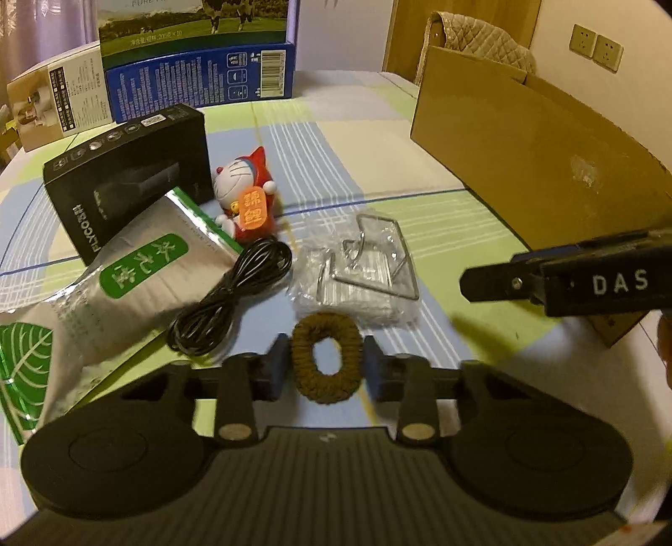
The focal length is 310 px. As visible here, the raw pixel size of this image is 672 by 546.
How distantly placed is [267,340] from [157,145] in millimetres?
154

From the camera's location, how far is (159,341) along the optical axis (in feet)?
0.535

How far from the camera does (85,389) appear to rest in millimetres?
126

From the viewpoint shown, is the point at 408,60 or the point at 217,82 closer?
the point at 217,82

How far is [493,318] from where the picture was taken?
19.7 centimetres

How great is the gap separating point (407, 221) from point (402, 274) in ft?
0.292

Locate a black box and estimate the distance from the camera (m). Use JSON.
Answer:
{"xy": [126, 176], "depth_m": 0.180}

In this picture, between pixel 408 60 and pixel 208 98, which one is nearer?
pixel 208 98

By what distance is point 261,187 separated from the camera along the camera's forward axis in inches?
8.54

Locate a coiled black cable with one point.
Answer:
(228, 303)

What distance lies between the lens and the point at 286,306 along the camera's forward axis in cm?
19.2

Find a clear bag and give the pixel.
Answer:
[360, 272]

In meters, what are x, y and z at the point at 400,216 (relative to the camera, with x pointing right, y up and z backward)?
(0.063, 0.043, -0.263)

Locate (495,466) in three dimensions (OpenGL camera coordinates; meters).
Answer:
(0.032, -0.038, -0.045)

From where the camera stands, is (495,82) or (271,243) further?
(495,82)

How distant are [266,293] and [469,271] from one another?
0.399 feet

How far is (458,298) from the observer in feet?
0.681

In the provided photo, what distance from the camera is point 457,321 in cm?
19.4

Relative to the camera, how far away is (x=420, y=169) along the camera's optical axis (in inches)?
12.75

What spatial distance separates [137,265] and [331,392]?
0.127 meters
